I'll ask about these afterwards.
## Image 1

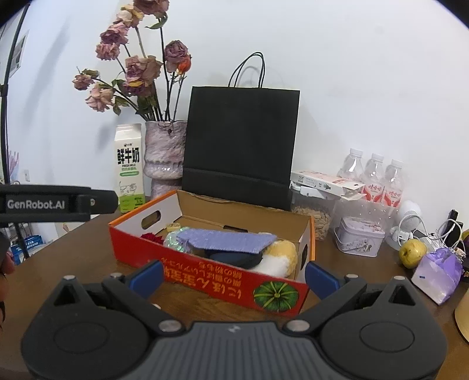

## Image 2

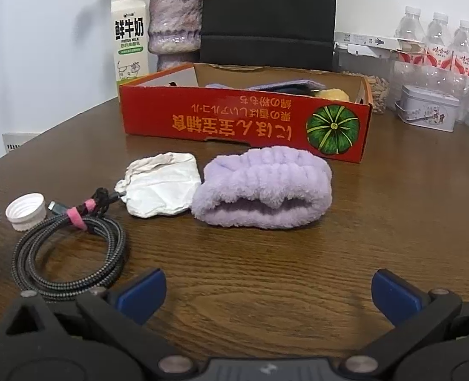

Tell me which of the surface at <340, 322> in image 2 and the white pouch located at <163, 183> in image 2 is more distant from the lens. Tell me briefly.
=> The white pouch located at <163, 183> in image 2, I'd say.
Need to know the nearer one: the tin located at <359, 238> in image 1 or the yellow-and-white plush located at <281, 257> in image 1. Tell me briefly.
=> The yellow-and-white plush is closer to the camera.
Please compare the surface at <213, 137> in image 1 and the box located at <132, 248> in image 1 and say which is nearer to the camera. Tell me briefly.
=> It looks like the box located at <132, 248> in image 1 is nearer.
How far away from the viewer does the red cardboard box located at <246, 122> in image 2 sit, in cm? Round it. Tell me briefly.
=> Its depth is about 36cm.
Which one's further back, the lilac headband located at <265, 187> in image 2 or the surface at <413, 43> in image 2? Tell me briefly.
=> The surface at <413, 43> in image 2 is more distant.
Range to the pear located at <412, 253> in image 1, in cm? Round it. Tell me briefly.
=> The pear located at <412, 253> in image 1 sits about 35cm away.
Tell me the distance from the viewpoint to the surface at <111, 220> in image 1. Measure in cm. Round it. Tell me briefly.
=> Approximately 49cm.
